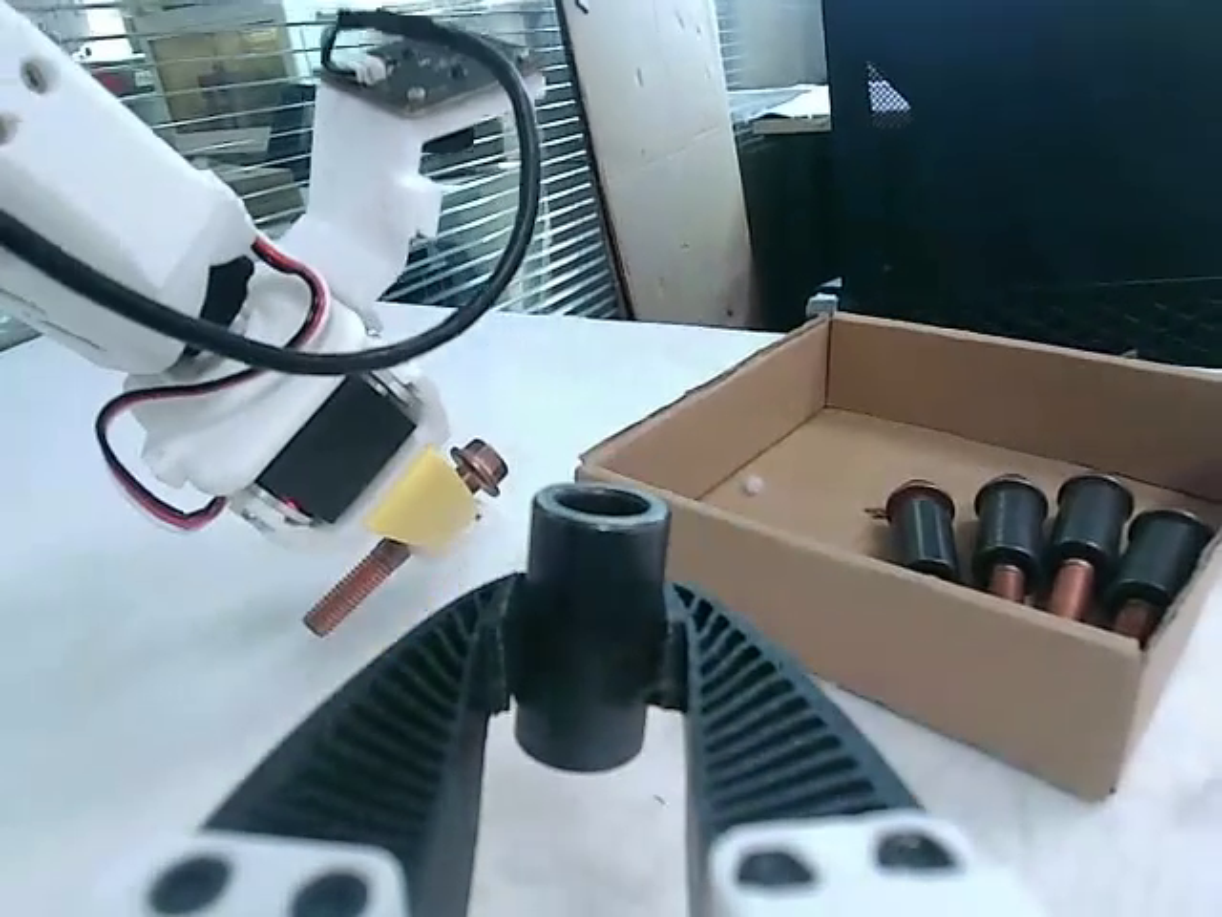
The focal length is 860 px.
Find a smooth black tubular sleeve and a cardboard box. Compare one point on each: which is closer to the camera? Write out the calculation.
Smooth black tubular sleeve: pixel (596, 551), depth ≈ 11.6 cm
Cardboard box: pixel (898, 608), depth ≈ 23.1 cm
Compare the depths: 11.6 < 23.1
Closer: smooth black tubular sleeve
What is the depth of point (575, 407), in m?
0.460
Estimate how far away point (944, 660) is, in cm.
22.8
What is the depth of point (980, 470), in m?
0.365
